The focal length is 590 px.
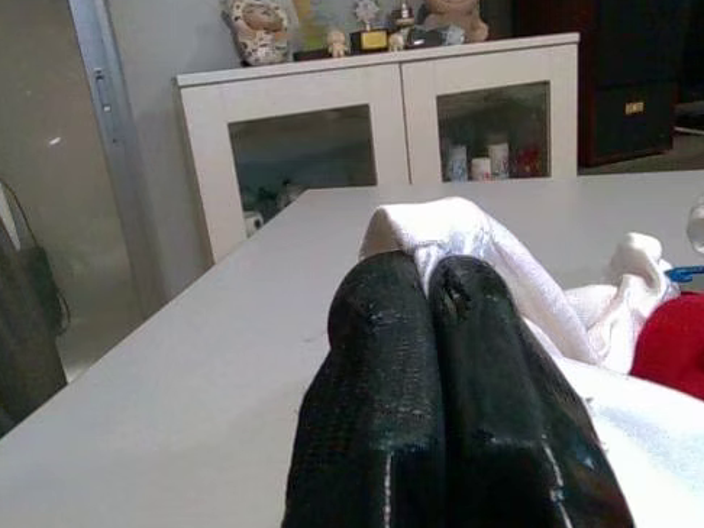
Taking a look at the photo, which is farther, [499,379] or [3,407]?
[3,407]

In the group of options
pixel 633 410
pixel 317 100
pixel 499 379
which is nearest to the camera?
pixel 499 379

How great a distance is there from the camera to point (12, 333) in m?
1.118

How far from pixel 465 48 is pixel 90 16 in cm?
79.0

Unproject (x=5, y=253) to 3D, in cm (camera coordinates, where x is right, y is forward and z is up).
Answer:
(-65.1, 111.3, 2.0)

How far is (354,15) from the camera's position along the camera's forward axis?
1288 mm

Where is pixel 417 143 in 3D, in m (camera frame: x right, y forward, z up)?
(0.121, 1.057, 0.219)

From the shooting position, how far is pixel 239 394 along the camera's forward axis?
1.145ft

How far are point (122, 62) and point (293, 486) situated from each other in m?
1.361

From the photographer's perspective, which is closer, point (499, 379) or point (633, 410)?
point (499, 379)

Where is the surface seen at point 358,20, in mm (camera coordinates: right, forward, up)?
(15, 1277, 541)

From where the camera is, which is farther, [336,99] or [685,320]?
[336,99]

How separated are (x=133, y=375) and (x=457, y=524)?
362 mm

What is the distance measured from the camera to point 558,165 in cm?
117.0

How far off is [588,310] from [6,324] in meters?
1.124

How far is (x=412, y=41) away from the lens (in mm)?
1077

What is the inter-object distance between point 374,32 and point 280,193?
0.472 m

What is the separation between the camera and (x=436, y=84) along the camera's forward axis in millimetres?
1039

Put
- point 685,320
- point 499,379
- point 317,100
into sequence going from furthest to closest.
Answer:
point 317,100 > point 685,320 > point 499,379

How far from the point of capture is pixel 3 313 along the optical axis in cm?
110.9

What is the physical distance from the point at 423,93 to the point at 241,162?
347 millimetres

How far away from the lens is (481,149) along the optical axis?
1213mm

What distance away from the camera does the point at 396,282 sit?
8.3 centimetres
